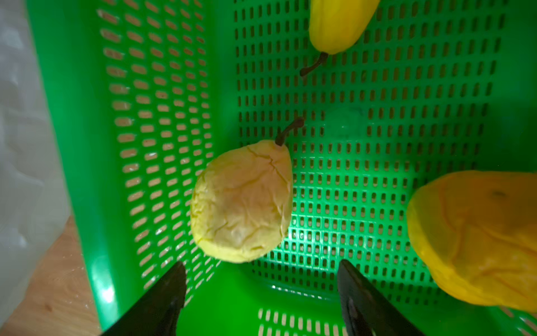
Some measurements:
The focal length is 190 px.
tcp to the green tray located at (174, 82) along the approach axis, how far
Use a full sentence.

For the fingertips to be even with the green tray, the arm must advance 7 centimeters.

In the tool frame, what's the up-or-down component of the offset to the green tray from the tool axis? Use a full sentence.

In the gripper's frame, the green tray sits relative to its pointing line, up or down, at 8 centimeters up.

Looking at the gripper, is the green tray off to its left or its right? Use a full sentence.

For alignment with the green tray, the direction of travel is left.

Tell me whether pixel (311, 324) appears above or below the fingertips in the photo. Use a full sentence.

Pixel (311, 324) appears below the fingertips in the photo.

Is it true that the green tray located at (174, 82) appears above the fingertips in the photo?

Yes.

